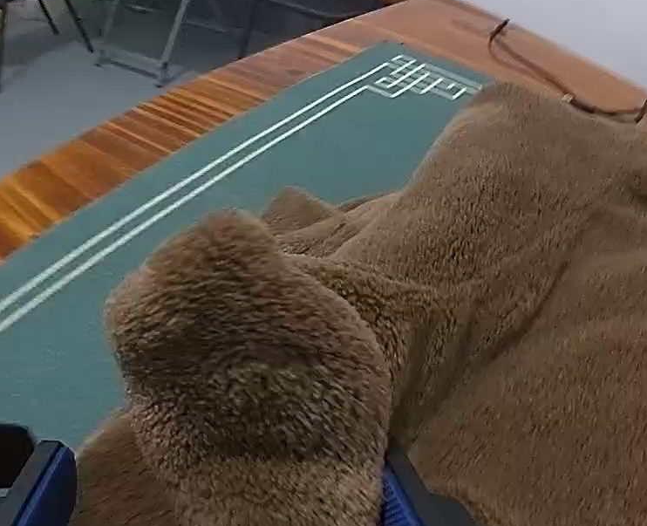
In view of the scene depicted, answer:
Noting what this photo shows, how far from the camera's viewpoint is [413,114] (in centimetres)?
39.5

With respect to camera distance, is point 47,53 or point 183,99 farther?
point 47,53

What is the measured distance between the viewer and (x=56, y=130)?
165.7 centimetres

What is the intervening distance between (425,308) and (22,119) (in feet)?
6.608

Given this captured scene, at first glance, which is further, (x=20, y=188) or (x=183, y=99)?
(x=183, y=99)

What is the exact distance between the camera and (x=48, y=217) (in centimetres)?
28.6

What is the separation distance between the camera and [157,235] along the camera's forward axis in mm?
276

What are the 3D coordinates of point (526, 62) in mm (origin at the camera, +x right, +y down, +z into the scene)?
(225, -215, 520)

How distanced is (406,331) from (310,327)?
0.126 feet

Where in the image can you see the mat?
(70, 323)

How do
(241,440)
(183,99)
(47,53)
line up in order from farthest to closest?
(47,53) → (183,99) → (241,440)

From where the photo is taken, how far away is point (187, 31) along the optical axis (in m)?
2.210

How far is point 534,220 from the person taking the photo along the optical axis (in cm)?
15.6

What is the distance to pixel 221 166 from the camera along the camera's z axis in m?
0.327

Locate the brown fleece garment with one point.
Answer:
[602, 358]

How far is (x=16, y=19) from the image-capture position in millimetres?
2469

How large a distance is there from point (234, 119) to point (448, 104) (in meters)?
0.174

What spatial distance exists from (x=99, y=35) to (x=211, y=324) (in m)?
2.558

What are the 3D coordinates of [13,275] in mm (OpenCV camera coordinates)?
(-162, 4, 247)
